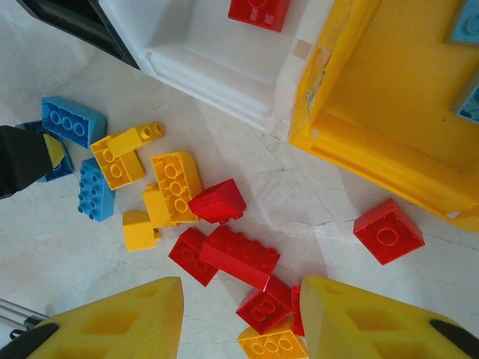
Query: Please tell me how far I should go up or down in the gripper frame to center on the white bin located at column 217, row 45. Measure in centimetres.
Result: The gripper's vertical error to the white bin located at column 217, row 45, expressed in its own frame, is 6.6 centimetres up.
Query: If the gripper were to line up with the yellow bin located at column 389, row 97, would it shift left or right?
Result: My answer: right.
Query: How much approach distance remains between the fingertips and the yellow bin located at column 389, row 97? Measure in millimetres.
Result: It's 123 millimetres.
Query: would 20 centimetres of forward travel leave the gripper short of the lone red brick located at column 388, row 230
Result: Nope
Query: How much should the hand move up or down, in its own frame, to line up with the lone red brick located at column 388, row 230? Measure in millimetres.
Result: It's 44 millimetres down.
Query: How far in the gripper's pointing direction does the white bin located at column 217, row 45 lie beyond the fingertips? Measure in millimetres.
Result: Something like 172 millimetres.
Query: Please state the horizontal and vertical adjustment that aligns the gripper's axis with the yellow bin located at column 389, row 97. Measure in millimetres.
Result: Move the gripper 96 millimetres right and 38 millimetres up.
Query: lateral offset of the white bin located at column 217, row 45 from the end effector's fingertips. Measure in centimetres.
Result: Best guess: 1.6 centimetres left.
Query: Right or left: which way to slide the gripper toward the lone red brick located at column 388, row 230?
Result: Confirmed: right.
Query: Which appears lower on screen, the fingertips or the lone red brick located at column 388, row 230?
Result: In the picture, the fingertips appear lower than the lone red brick located at column 388, row 230.
